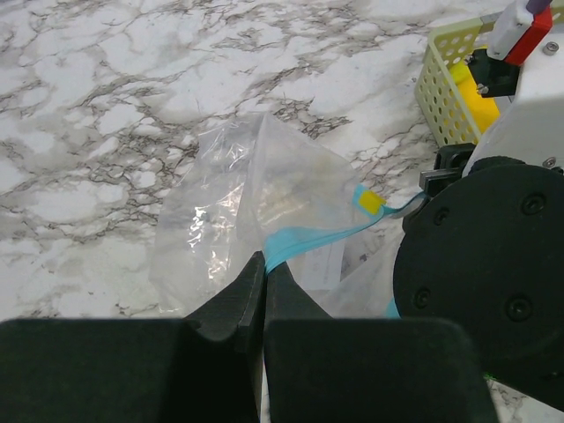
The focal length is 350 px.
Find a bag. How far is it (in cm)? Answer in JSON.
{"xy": [232, 204], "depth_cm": 39.0}
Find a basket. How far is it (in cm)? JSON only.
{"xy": [453, 41], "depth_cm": 37.4}
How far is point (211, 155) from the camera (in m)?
0.414
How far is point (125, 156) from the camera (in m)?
0.419
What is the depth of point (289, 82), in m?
0.446
